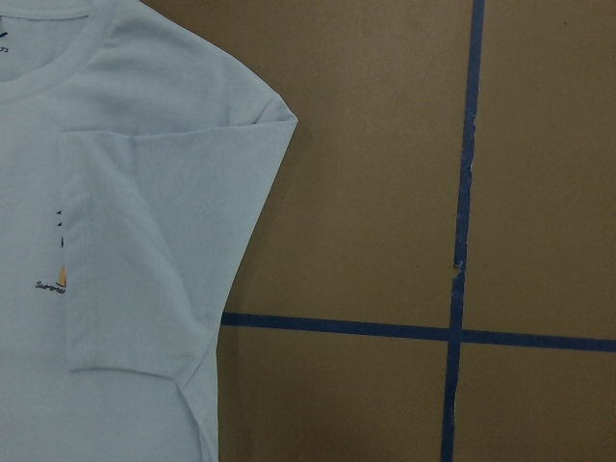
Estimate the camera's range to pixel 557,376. That's 35.3 centimeters.
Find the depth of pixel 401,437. 34.5 centimeters from the camera.
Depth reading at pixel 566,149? Close to 36.4 centimeters.
